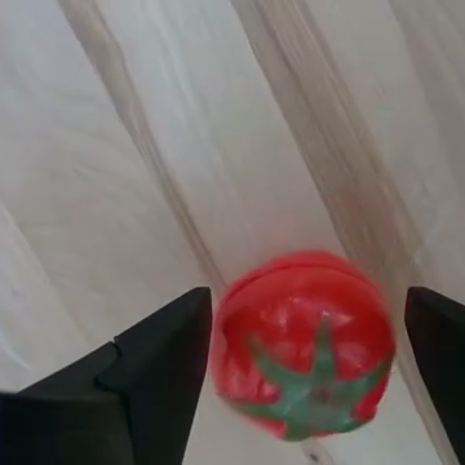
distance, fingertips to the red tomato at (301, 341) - 0.9 cm
